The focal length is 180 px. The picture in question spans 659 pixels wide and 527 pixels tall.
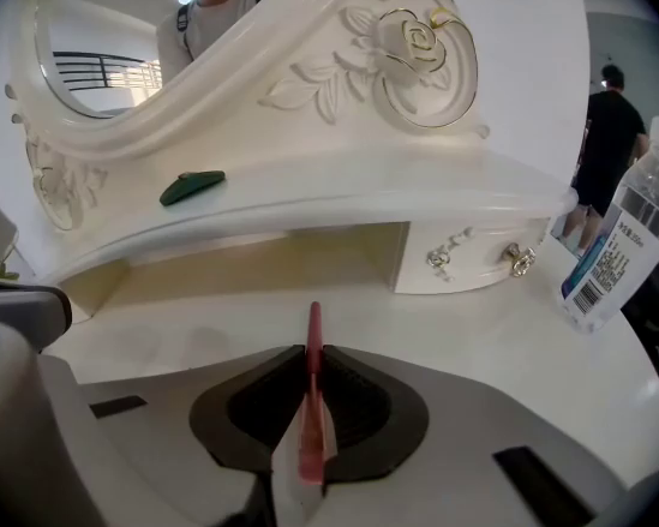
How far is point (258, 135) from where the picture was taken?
0.457ft

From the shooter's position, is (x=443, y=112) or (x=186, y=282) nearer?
(x=443, y=112)

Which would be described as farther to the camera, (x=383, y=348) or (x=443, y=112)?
(x=443, y=112)

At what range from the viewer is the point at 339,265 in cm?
16.9

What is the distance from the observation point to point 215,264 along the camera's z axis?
0.616 ft

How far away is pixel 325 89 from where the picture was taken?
0.12 m

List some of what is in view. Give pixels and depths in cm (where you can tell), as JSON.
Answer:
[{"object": "small drawer", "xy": [479, 258], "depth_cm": 10.7}, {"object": "thin red makeup pencil", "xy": [312, 335]}, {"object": "water bottle", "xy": [622, 235]}]

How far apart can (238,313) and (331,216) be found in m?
0.12

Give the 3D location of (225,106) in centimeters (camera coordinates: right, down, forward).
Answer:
(-8.9, -13.6, 11.2)

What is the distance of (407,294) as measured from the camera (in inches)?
5.44

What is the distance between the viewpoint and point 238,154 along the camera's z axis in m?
0.15

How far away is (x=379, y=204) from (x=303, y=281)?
10.7 cm

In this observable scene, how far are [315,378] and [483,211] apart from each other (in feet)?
0.42

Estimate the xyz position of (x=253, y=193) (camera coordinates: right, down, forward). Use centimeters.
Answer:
(-4.1, -3.8, 9.1)

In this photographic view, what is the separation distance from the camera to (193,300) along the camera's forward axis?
0.15 metres

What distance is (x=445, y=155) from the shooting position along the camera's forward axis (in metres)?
0.14

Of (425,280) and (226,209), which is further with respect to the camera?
(425,280)

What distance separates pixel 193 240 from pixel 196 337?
0.316 ft
